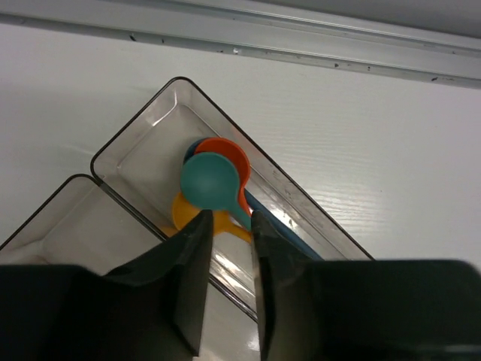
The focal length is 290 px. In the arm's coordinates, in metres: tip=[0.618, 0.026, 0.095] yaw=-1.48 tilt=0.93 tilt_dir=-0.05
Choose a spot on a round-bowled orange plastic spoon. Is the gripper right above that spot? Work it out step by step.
Round-bowled orange plastic spoon: at (184, 210)
Spot straight below the gripper: (218, 210)
Error right in the picture ≈ -0.025 m
Error up in the picture ≈ 0.000 m
Picture right, in the arm's axes = (cos(yaw), sin(yaw)) = (cos(-1.48), sin(-1.48)) = (0.091, -0.996)
Picture up, in the arm's axes = (-sin(yaw), cos(yaw)) = (0.996, 0.091)
Move = error right × picture right + error up × picture up = -0.025 × (0.091, -0.996) + 0.000 × (0.996, 0.091) = (-0.002, 0.025) m
New position = tip + move = (0.618, 0.026) + (-0.002, 0.025) = (0.616, 0.051) m
Distance to move = √((-0.002)² + 0.025²) = 0.025 m
Lined up (within 0.02 m)? 0.025 ≥ 0.02, so no
